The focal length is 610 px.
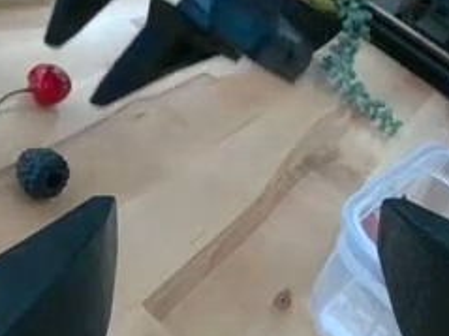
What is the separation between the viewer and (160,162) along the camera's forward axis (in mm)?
352

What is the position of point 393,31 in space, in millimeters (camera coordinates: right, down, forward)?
(213, -174, 765)

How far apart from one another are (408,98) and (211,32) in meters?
0.43

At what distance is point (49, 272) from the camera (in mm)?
75

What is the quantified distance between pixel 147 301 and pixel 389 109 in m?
0.36

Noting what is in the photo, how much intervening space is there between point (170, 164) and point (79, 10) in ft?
0.33

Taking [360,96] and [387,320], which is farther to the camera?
[360,96]

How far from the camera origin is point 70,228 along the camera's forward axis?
0.09 meters

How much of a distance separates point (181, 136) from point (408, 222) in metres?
0.29

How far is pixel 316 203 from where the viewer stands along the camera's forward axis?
405mm

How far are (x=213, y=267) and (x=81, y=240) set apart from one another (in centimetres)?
23.4

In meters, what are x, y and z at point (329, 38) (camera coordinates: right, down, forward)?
(0.099, -0.123, 0.574)

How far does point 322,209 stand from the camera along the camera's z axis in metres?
0.41

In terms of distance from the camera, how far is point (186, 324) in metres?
0.28

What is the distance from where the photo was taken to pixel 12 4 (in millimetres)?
405

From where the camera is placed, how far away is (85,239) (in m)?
0.09

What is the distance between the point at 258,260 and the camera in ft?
1.11

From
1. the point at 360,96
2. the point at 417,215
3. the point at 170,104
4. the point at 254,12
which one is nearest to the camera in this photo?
the point at 417,215

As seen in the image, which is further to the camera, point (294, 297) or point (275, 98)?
point (275, 98)

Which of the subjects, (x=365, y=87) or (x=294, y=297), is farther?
(x=365, y=87)

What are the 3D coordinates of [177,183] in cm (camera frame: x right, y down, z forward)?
(-2.7, 0.8, 34.7)

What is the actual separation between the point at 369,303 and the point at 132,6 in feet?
1.03

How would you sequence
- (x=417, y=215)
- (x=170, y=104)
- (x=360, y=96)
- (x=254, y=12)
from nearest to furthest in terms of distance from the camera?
(x=417, y=215)
(x=254, y=12)
(x=170, y=104)
(x=360, y=96)
